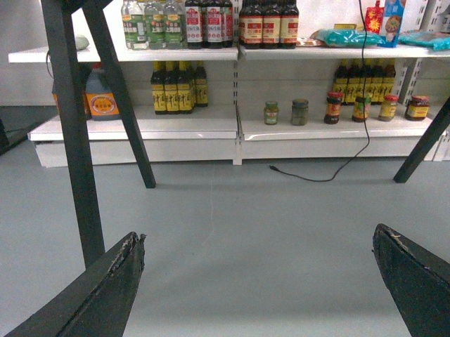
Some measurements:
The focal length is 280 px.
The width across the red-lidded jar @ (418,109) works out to 9 centimetres.
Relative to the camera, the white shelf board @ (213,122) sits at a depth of 130 centimetres.
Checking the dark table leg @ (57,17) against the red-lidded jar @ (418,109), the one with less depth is the dark table leg.
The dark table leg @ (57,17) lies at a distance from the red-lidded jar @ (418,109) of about 140 centimetres.
